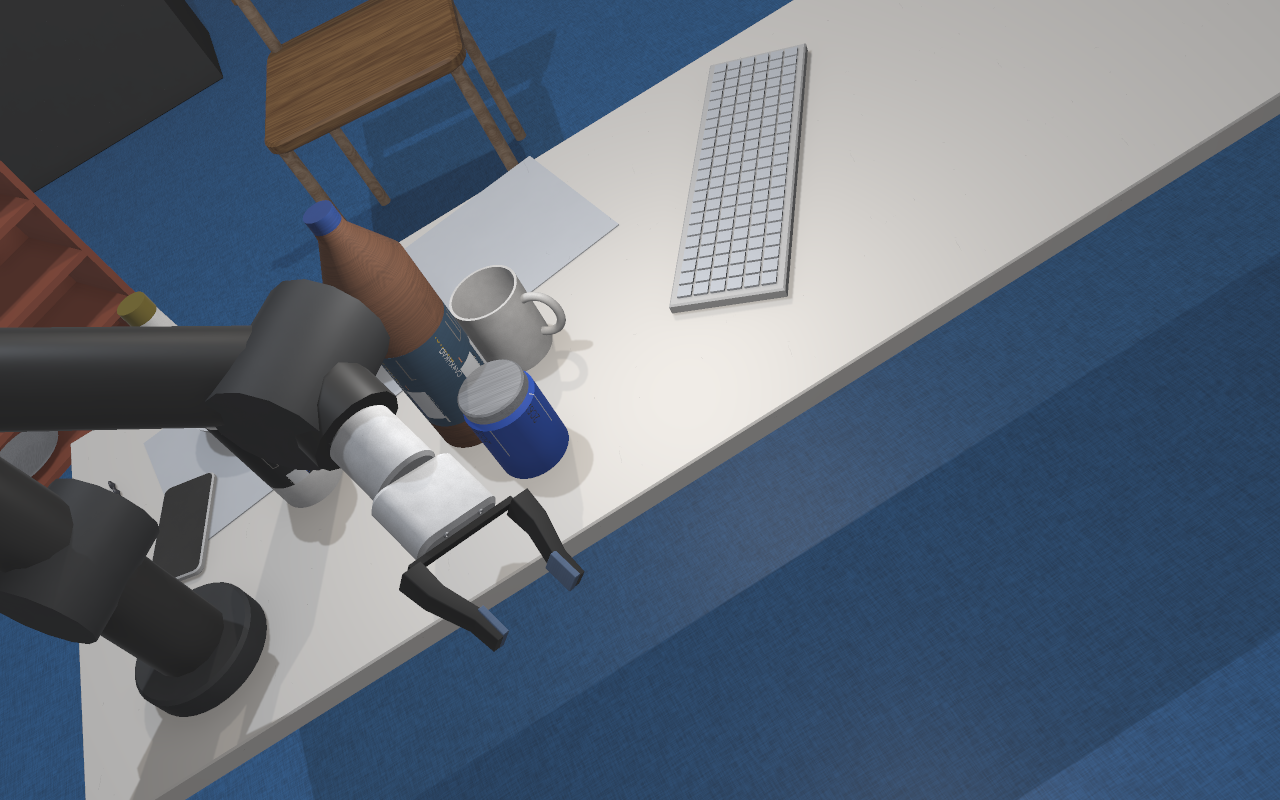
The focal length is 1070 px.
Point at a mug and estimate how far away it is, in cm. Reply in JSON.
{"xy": [509, 322], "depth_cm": 115.6}
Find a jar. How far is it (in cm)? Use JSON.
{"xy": [513, 419], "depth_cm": 103.3}
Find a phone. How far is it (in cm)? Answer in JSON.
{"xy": [185, 527], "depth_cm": 123.7}
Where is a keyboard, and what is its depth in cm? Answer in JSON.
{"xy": [743, 184], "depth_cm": 124.4}
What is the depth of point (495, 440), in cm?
104.9
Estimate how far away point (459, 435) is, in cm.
114.9
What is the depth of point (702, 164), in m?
1.29
